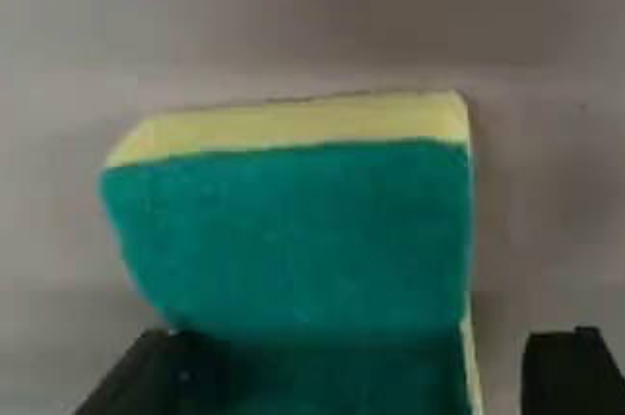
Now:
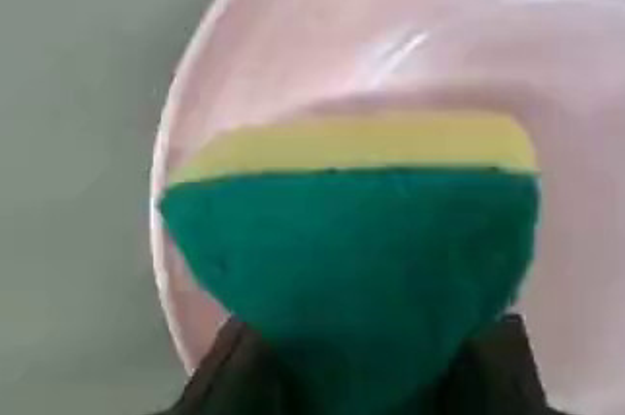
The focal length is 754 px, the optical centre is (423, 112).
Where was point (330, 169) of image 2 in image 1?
moved
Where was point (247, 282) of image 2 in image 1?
moved
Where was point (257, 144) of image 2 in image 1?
moved
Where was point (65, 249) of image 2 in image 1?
out of view
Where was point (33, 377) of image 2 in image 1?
out of view
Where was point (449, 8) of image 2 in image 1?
out of view
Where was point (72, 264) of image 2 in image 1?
out of view
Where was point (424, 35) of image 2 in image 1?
out of view
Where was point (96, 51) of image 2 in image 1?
out of view
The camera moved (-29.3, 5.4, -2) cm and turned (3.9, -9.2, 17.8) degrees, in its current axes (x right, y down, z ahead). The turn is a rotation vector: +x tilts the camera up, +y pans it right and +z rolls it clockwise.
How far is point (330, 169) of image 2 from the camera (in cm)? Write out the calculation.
Match in image 1: it moved, so can't triangulate
Depth by eye ≈ 13.1 cm
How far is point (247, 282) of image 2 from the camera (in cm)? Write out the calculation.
Match in image 1: it moved, so can't triangulate
Depth by eye ≈ 13.1 cm
